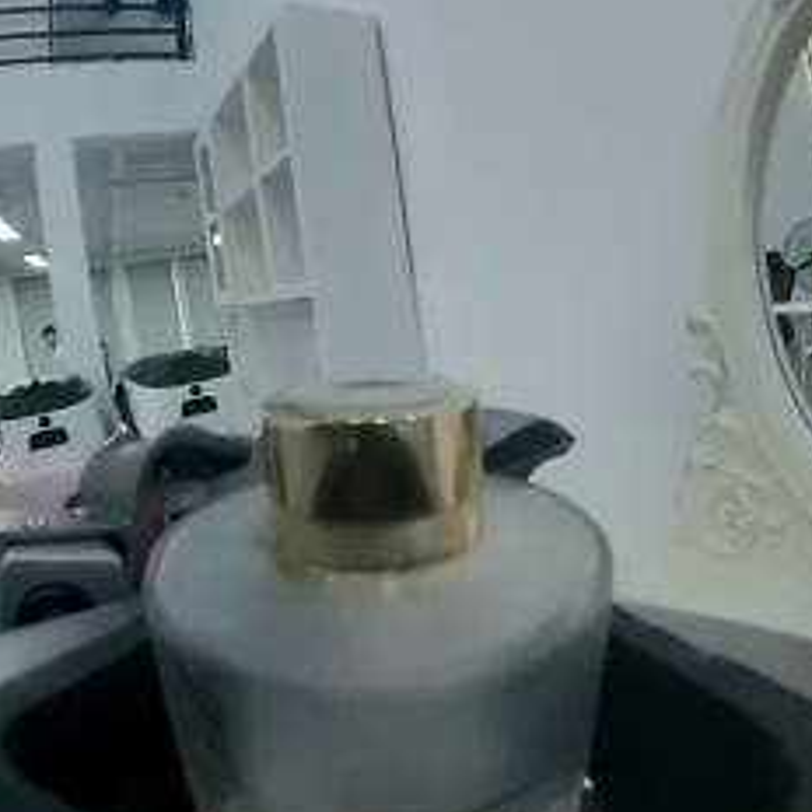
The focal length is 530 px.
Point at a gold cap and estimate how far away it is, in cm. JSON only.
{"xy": [369, 467], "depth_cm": 6.2}
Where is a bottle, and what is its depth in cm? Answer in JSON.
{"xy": [376, 628], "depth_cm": 5.8}
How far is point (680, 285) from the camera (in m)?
0.630
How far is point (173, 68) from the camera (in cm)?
342.8
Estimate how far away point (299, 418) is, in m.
0.066
